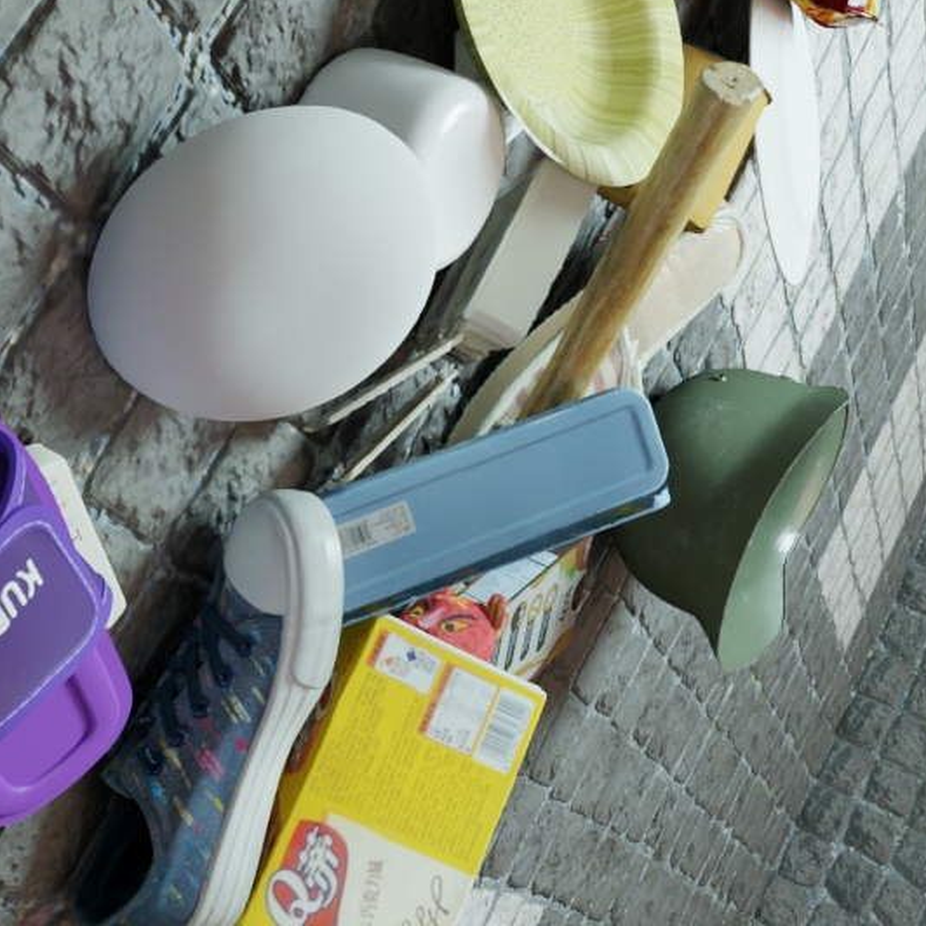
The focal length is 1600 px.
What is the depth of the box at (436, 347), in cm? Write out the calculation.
Edges: (588, 185), (312, 483)
Physical span: about 20.5 cm
Span in the image = sqrt((588 - 312)^2 + (483 - 185)^2) = 406 px
Distance = focal length * physical span / span in the image = 1600 * 20.5 / 406 = 80.8 cm
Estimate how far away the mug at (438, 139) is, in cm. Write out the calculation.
Edges: (327, 63), (475, 240)
Physical span: about 10.5 cm
Span in the image = sqrt((475 - 327)^2 + (240 - 63)^2) = 231 px
Distance = focal length * physical span / span in the image = 1600 * 10.5 / 231 = 72.7 cm
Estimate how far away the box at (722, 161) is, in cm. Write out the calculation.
Edges: (703, 50), (624, 209)
Physical span: about 12.1 cm
Span in the image = sqrt((703 - 624)^2 + (209 - 50)^2) = 178 px
Distance = focal length * physical span / span in the image = 1600 * 12.1 / 178 = 108.8 cm
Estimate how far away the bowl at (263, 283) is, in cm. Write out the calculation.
Edges: (88, 265), (438, 263)
Physical span: about 14.1 cm
Span in the image = sqrt((438 - 88)^2 + (265 - 263)^2) = 350 px
Distance = focal length * physical span / span in the image = 1600 * 14.1 / 350 = 64.5 cm
